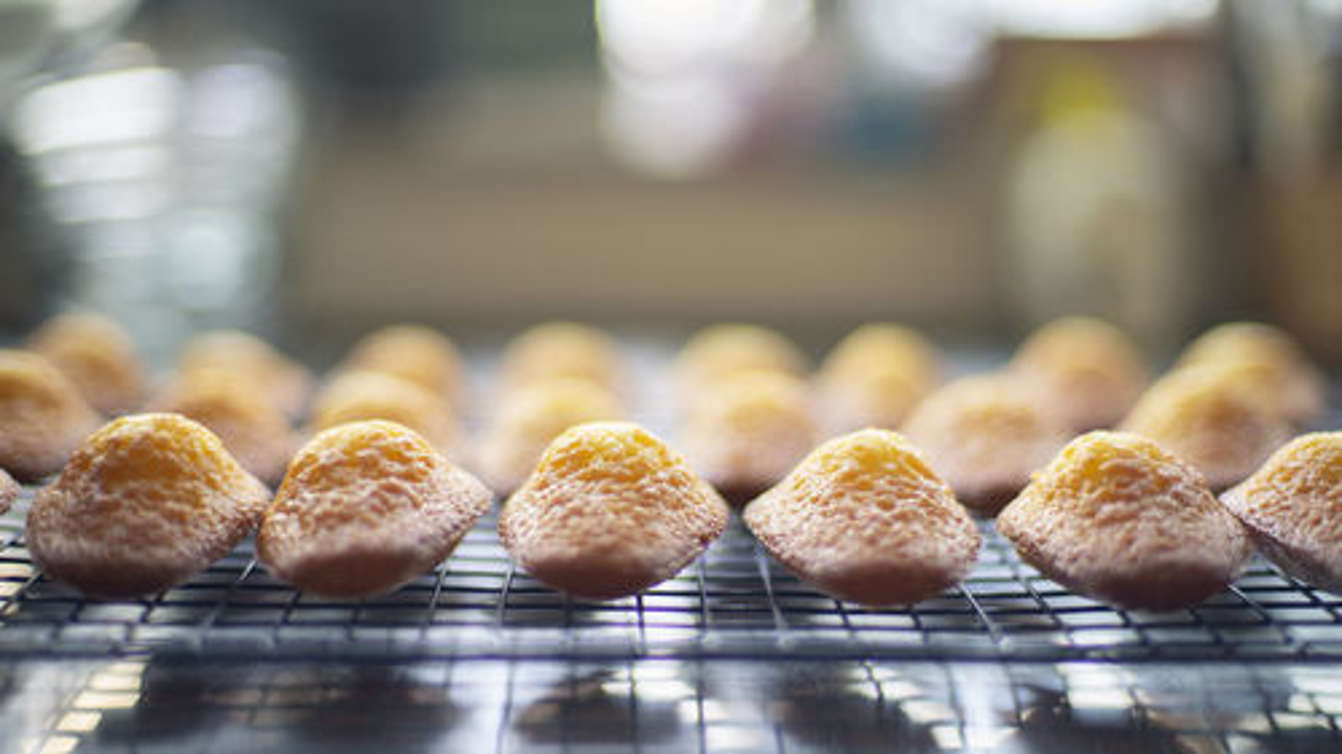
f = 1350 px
(1) Tell me the distance between the camera and the golden brown cake located at (1125, 524).
(1) 19 cm
(2) 27 cm
(3) 13 cm
Solution: 2
